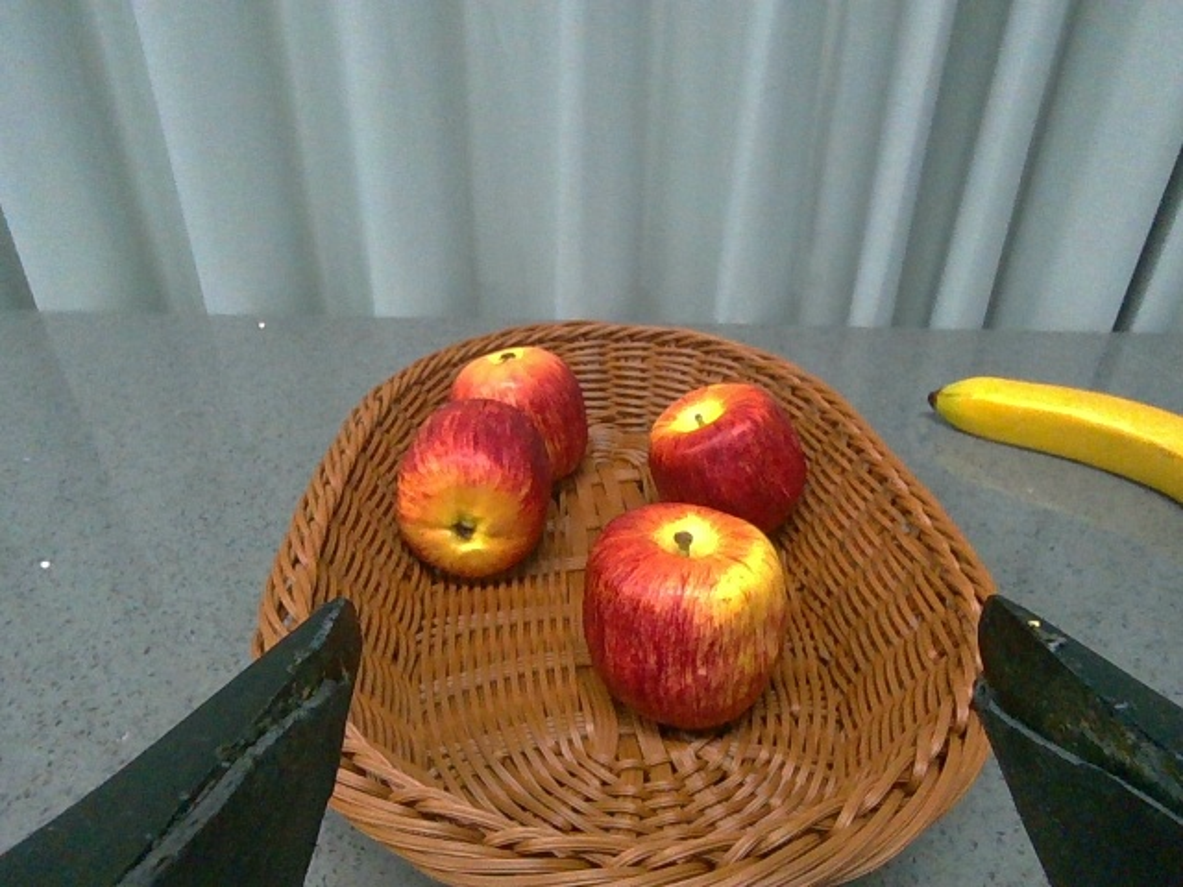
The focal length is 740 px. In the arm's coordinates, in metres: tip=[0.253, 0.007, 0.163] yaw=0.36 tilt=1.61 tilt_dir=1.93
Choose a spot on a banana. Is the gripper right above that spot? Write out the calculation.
Banana: at (1119, 435)
Where the gripper would land: below the image
Gap right in the image ≈ 0.300 m
Gap up in the image ≈ 0.297 m
Image right, in the arm's axes = (cos(yaw), sin(yaw)) = (cos(0.36), sin(0.36)) = (0.936, 0.352)
Image up, in the arm's axes = (-sin(yaw), cos(yaw)) = (-0.352, 0.936)
Move = gap right × image right + gap up × image up = 0.300 × (0.936, 0.352) + 0.297 × (-0.352, 0.936) = (0.176, 0.384) m
Target = tip + move = (0.253, 0.007) + (0.176, 0.384) = (0.429, 0.391) m
Distance to move = √(0.176² + 0.384²) = 0.422 m
Lined up (within 0.02 m)? 0.422 ≥ 0.02, so no
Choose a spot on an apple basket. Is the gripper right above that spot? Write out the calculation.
Apple basket: at (494, 765)
Where the gripper would land: below the image
Gap right in the image ≈ -0.037 m
Gap up in the image ≈ 0.084 m
Image right, in the arm's axes = (cos(yaw), sin(yaw)) = (cos(0.36), sin(0.36)) = (0.936, 0.352)
Image up, in the arm's axes = (-sin(yaw), cos(yaw)) = (-0.352, 0.936)
Move = gap right × image right + gap up × image up = -0.037 × (0.936, 0.352) + 0.084 × (-0.352, 0.936) = (-0.064, 0.066) m
Target = tip + move = (0.253, 0.007) + (-0.064, 0.066) = (0.189, 0.073) m
Distance to move = √((-0.064)² + 0.066²) = 0.092 m
Lined up (within 0.02 m)? 0.092 ≥ 0.02, so no
